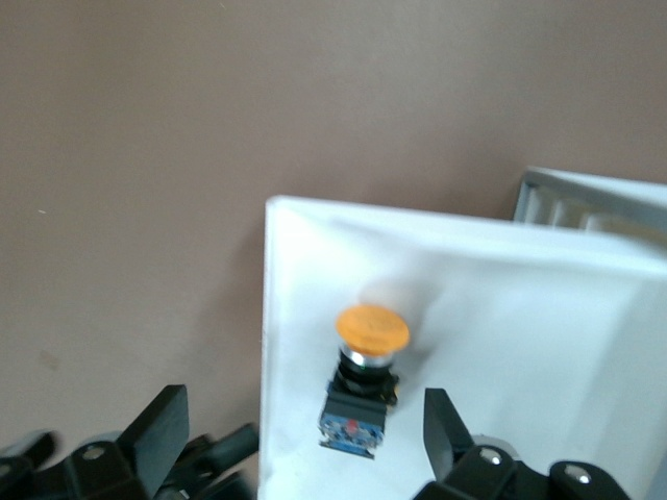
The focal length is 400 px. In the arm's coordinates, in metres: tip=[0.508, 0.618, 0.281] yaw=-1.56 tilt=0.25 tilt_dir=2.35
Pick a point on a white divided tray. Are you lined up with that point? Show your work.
White divided tray: pixel (536, 322)
Going straight down, the gripper lands at: (335, 329)
Offset right in the picture ≈ 0.105 m
Offset up in the picture ≈ 0.008 m
Picture right, in the arm's axes = (cos(yaw), sin(yaw)) = (cos(-1.56), sin(-1.56)) = (0.011, -1.000)
Picture up, in the arm's axes = (-sin(yaw), cos(yaw)) = (1.000, 0.011)
Move = offset right * picture right + offset up * picture up = 0.105 * (0.011, -1.000) + 0.008 * (1.000, 0.011) = (0.009, -0.105) m
New position = tip + move = (0.508, 0.618) + (0.009, -0.105) = (0.517, 0.513) m
Length of the move = sqrt(0.009^2 + (-0.105)^2) = 0.105 m
Lined up (within 0.02 m)? 0.105 >= 0.02, so no
